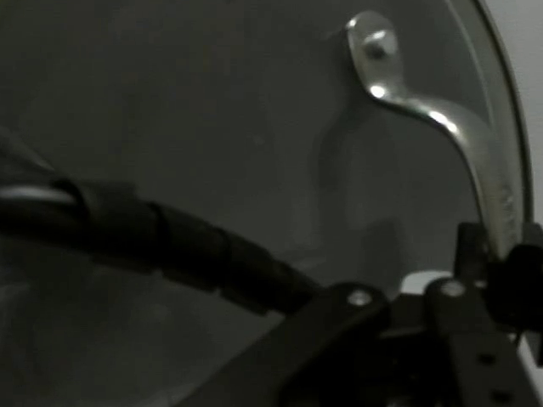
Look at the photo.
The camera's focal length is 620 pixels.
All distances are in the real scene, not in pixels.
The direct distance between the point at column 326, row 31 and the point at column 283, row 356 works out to 112 mm.
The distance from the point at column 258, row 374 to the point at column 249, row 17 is 108 mm.
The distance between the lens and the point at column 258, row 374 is 103 mm.
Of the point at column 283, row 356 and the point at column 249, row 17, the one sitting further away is the point at column 249, row 17.
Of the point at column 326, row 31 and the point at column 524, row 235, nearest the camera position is the point at column 524, row 235.
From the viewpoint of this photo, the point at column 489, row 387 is 87 mm away.
